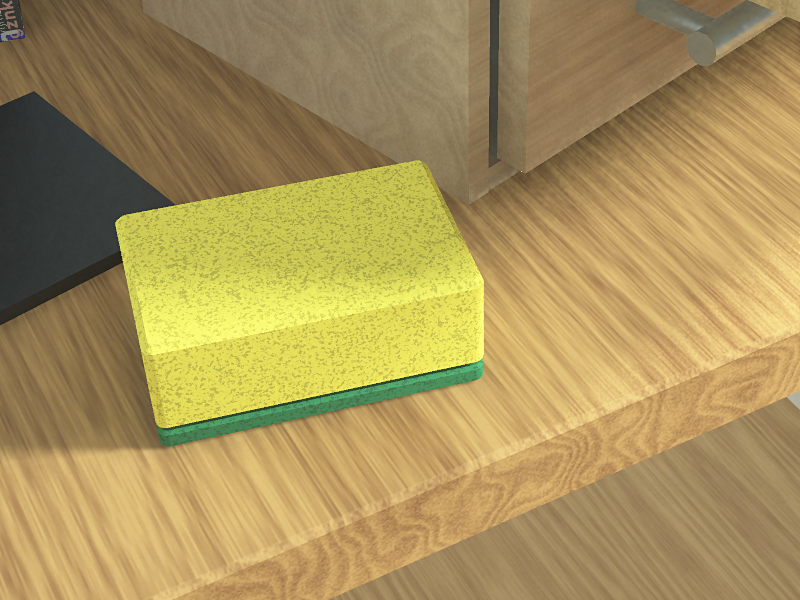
- distance camera to the sponge @ column 301, row 300: 15 inches
- camera proximity the point at column 467, row 76 vs the point at column 204, row 509: the point at column 204, row 509
- camera depth of the point at column 573, row 9: 17 inches
- distance from camera to the point at column 661, row 347: 16 inches
- sensor-to-point at column 410, row 421 distance: 15 inches
